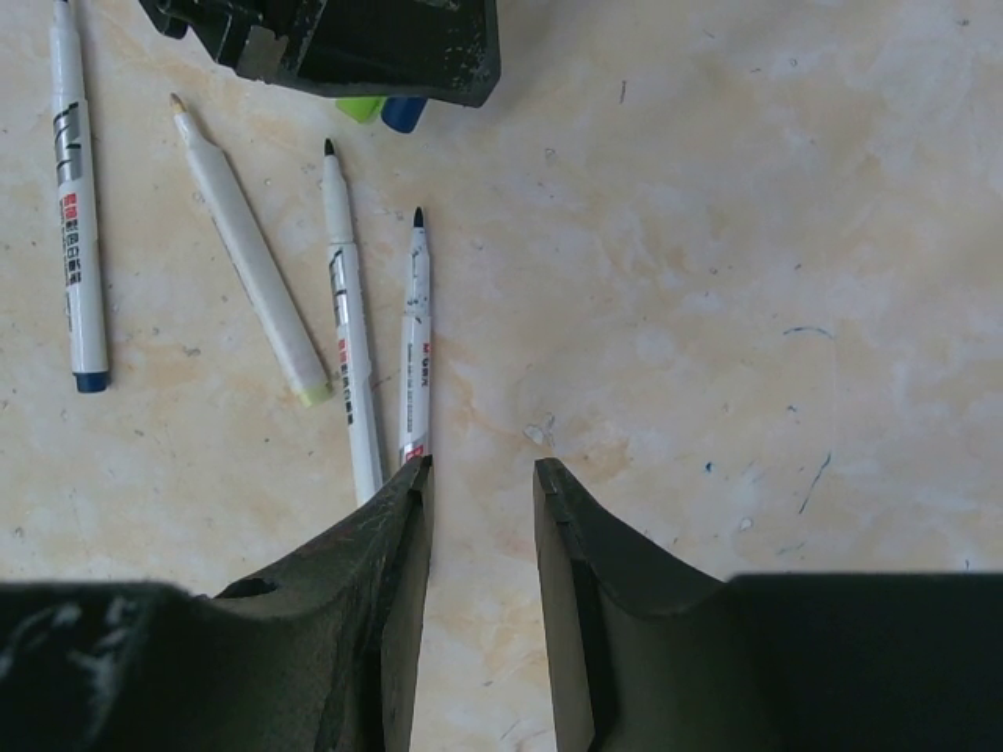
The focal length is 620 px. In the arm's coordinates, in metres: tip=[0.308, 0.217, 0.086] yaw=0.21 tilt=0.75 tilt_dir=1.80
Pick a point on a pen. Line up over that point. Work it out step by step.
Pen: at (71, 118)
Where the gripper would land: (491, 413)
Offset right in the picture ≈ -0.140 m
Offset up in the picture ≈ 0.100 m
Picture right, in the arm's axes = (cos(yaw), sin(yaw)) = (cos(0.21), sin(0.21)) = (0.978, 0.208)
Picture up, in the arm's axes = (-sin(yaw), cos(yaw)) = (-0.208, 0.978)
Move = offset right * picture right + offset up * picture up = -0.140 * (0.978, 0.208) + 0.100 * (-0.208, 0.978) = (-0.158, 0.069) m
New position = tip + move = (0.308, 0.217) + (-0.158, 0.069) = (0.150, 0.286) m
Distance to move = sqrt((-0.158)^2 + 0.069^2) = 0.172 m
Lined up before the move (within 0.02 m)? 0.172 >= 0.02, so no
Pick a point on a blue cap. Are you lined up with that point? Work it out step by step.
Blue cap: at (88, 383)
Where the gripper would land: (491, 413)
Offset right in the picture ≈ -0.142 m
Offset up in the picture ≈ 0.011 m
Picture right, in the arm's axes = (cos(yaw), sin(yaw)) = (cos(0.21), sin(0.21)) = (0.978, 0.208)
Picture up, in the arm's axes = (-sin(yaw), cos(yaw)) = (-0.208, 0.978)
Move = offset right * picture right + offset up * picture up = -0.142 * (0.978, 0.208) + 0.011 * (-0.208, 0.978) = (-0.141, -0.019) m
New position = tip + move = (0.308, 0.217) + (-0.141, -0.019) = (0.167, 0.198) m
Distance to move = sqrt((-0.141)^2 + (-0.019)^2) = 0.142 m
Lined up (within 0.02 m)? 0.142 >= 0.02, so no
